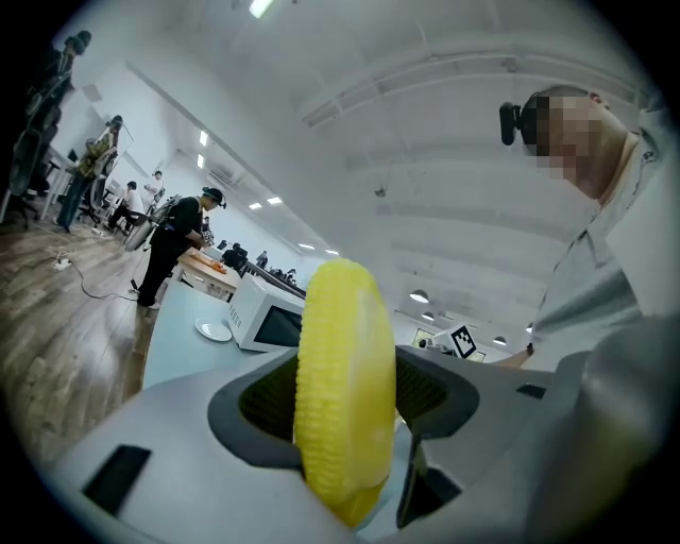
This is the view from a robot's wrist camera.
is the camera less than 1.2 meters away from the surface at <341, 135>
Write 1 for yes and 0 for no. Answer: 0
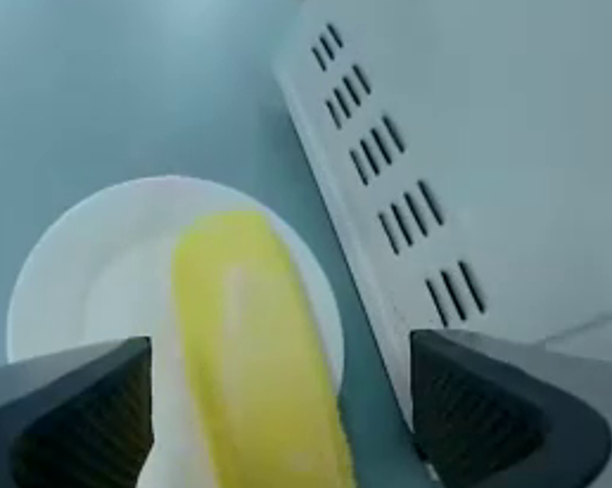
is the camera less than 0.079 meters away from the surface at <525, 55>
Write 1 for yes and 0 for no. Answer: 0
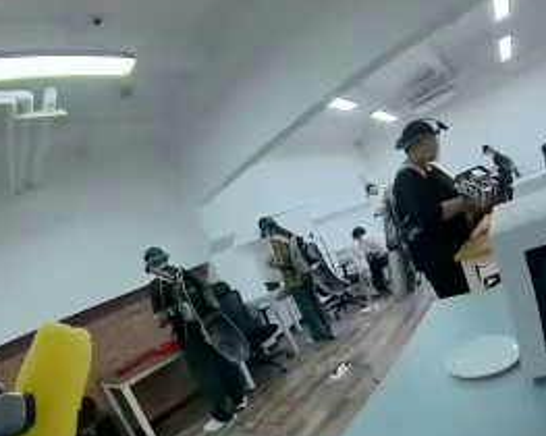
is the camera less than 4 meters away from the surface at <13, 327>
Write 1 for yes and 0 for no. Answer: 1
